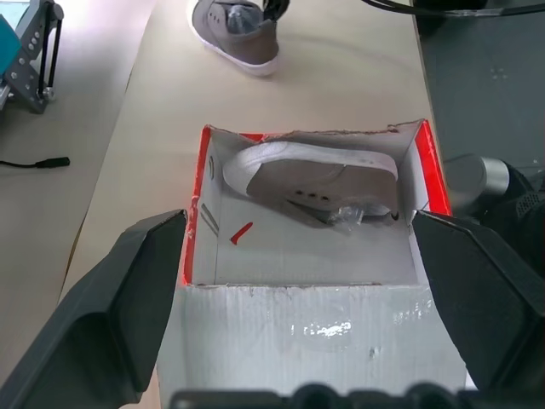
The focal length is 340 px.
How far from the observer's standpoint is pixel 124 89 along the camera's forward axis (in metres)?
0.391

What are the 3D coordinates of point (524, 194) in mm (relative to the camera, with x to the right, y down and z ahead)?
(303, -13, 397)

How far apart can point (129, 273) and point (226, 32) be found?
1.264ft

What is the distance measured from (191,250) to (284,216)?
10.5 cm

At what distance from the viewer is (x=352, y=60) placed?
1.311ft

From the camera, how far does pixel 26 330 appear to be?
28.6 centimetres

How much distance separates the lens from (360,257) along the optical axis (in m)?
0.296

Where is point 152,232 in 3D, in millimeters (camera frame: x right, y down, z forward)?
(-28, 6, 79)

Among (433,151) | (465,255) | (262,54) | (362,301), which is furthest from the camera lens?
(262,54)

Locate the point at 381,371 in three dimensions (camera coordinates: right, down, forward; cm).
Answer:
(6.4, 9.7, 19.5)

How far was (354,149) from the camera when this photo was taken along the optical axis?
286mm

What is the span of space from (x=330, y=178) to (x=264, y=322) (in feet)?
0.436

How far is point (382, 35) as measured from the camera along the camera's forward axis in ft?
1.366

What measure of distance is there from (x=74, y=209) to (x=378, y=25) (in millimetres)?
415

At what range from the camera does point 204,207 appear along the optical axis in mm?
260

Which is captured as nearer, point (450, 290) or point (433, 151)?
point (450, 290)

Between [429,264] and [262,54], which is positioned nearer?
[429,264]

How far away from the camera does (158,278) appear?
8.0 centimetres

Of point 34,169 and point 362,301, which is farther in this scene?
point 34,169

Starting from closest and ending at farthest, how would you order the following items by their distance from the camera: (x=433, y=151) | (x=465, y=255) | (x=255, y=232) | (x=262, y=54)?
(x=465, y=255) < (x=433, y=151) < (x=255, y=232) < (x=262, y=54)

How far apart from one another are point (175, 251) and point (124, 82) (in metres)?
0.369

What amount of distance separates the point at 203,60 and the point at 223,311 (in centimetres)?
32.2

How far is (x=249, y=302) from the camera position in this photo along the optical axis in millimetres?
191
